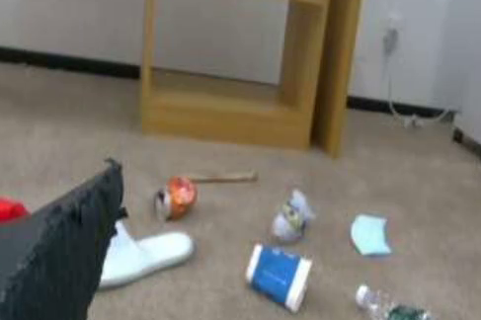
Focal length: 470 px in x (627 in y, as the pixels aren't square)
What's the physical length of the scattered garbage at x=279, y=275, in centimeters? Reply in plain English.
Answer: Estimated 12.3 centimeters.
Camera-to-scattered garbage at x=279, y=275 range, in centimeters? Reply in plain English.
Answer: Looks like 91.7 centimeters.
